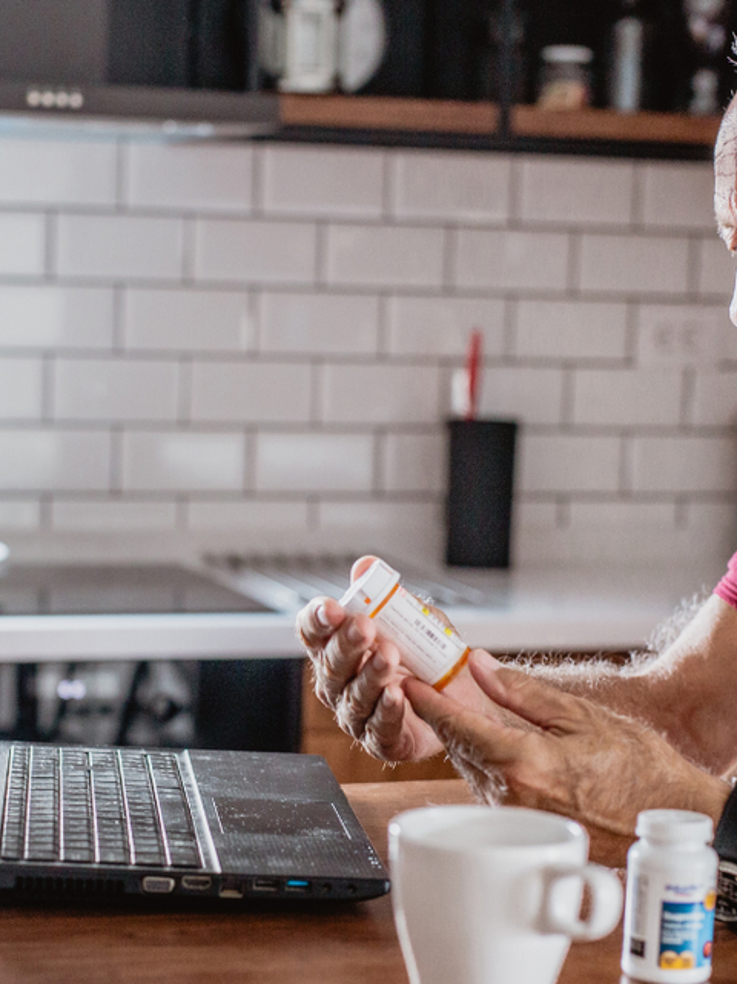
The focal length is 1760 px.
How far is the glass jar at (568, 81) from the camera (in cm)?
281.1
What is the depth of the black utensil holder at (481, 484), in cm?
287.5
